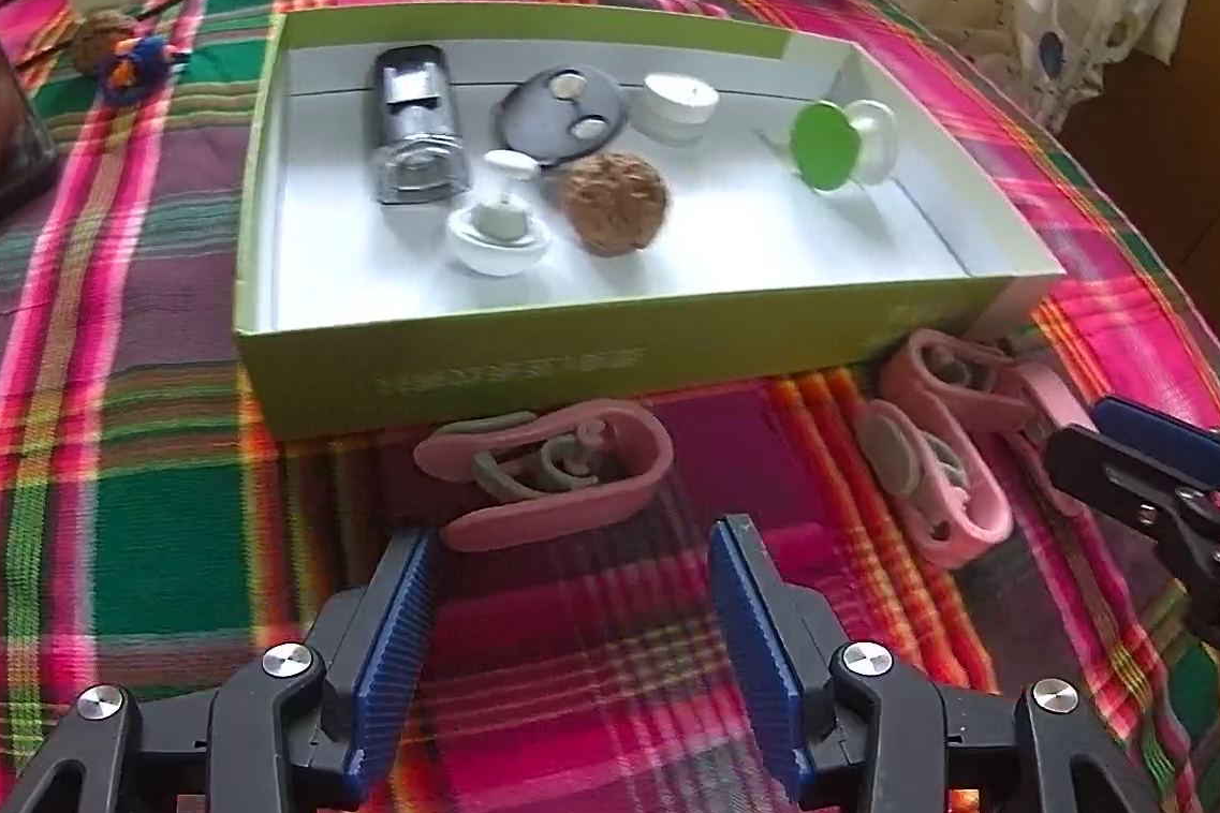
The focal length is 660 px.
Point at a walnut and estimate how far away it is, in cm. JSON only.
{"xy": [615, 202], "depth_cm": 16.9}
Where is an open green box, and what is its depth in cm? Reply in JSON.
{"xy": [597, 354], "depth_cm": 13.6}
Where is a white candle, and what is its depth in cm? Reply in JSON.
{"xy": [679, 107], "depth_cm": 21.3}
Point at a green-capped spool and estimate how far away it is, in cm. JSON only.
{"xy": [833, 145], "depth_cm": 21.3}
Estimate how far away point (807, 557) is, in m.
0.140
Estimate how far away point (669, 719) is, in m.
0.114
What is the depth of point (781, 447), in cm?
15.7
